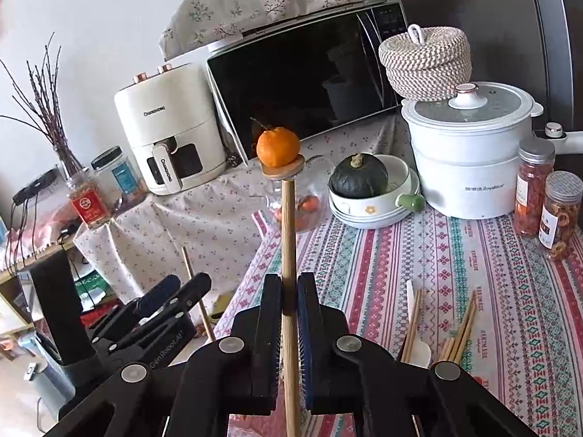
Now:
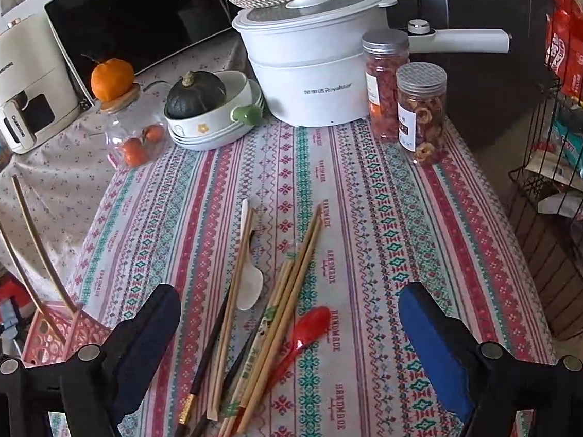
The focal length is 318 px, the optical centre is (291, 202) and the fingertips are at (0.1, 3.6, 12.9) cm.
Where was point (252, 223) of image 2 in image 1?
[418, 303]
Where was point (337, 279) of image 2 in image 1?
[488, 355]
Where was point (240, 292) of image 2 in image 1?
[410, 361]
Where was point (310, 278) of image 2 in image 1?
[467, 353]
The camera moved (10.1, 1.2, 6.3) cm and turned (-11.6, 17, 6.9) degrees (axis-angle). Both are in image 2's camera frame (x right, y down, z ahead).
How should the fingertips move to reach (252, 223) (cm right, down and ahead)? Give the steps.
In image 1: (418, 303)
Lens distortion: too large to triangulate
Depth: about 35.3 cm
Right of the camera = (x - centre x) * depth / focal length = (252 - 291) * 35.3 / 318 = -4.3 cm
Down from the camera = (y - centre y) * depth / focal length = (223 - 202) * 35.3 / 318 = 2.3 cm
Offset = (right, down, depth) - fingertips = (-4.3, 2.3, 35.3) - (0.1, 3.6, 12.9) = (-4.4, -1.3, 22.4) cm
Would the fingertips close on that exact spot? no
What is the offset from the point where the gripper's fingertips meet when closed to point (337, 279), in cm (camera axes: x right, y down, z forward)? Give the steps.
In image 1: (488, 355)
Lens distortion: too large to triangulate
Depth: about 30.2 cm
Right of the camera: about 4.5 cm
Down from the camera: about 7.6 cm
Offset = (right, down, depth) - fingertips = (4.5, 7.6, 30.2) - (0.1, 3.6, 12.9) = (4.4, 4.0, 17.3) cm
Would the fingertips close on that exact spot? no
